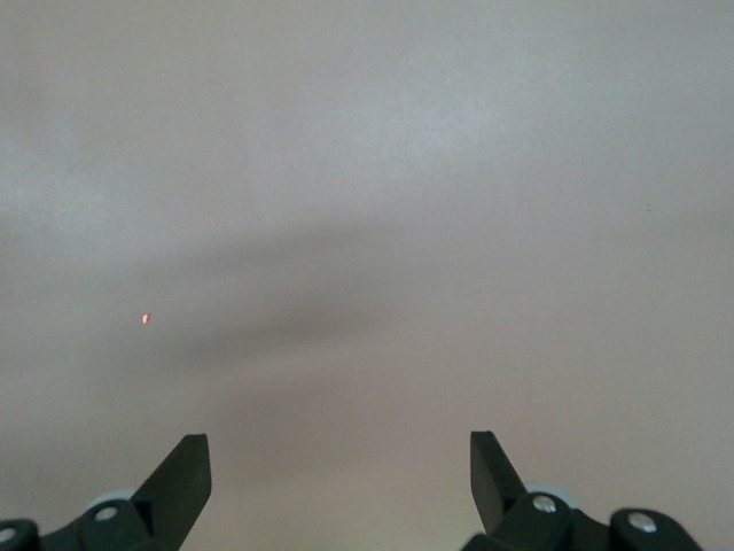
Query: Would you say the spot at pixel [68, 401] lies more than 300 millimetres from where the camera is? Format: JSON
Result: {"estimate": true}
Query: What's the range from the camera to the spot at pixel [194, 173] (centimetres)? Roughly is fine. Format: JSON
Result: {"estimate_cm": 53}
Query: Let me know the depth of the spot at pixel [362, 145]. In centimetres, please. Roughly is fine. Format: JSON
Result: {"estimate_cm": 53}
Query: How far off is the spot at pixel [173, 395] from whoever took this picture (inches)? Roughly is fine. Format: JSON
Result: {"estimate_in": 24}
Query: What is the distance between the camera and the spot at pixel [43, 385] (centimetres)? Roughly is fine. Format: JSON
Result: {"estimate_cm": 60}
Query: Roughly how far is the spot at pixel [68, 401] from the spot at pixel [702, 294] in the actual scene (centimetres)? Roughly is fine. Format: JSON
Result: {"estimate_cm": 86}
